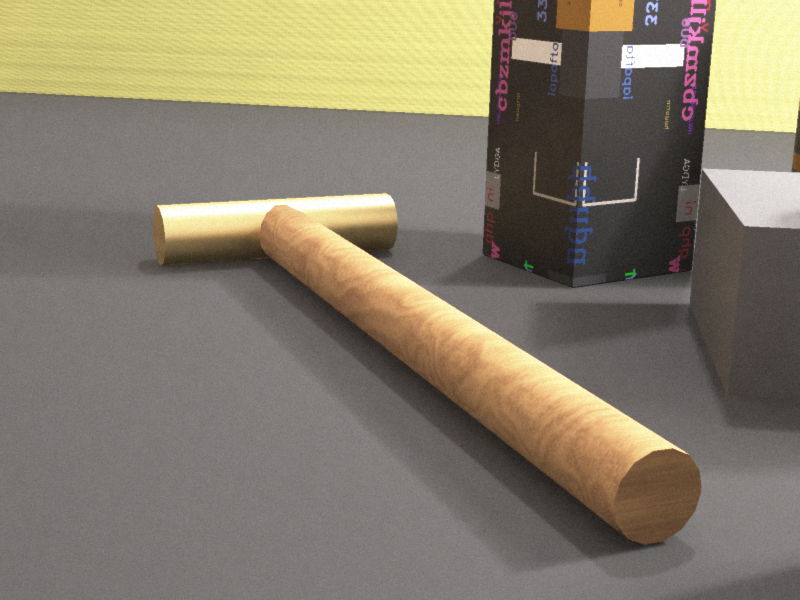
Prompt: Guess how far the hammer at (449, 351) is from the lens. (in cm) Answer in a sentence.
Response: The camera is 37.8 centimetres from the hammer at (449, 351).

Prompt: Need the farther of the surface at (468, 41) and the surface at (417, 389) from the camera. Tell me briefly.
Response: The surface at (468, 41), by depth.

Prompt: Along the viewing direction, how far away is the surface at (784, 539), in cm? Answer in a sentence.
Response: I'd estimate 30.6 centimetres.

Prompt: Distance between the surface at (468, 41) and the surface at (1, 80) please
(in cm) Tell me briefly.
Response: approx 45.7 centimetres

Prompt: Is it the case that the surface at (693, 538) lies farther from the camera than the surface at (588, 42)? Return a boolean.
Response: False

Prompt: How much distance separates the camera from the surface at (426, 292), in cm? Tell me briefly.
Response: Depth: 42.5 centimetres.

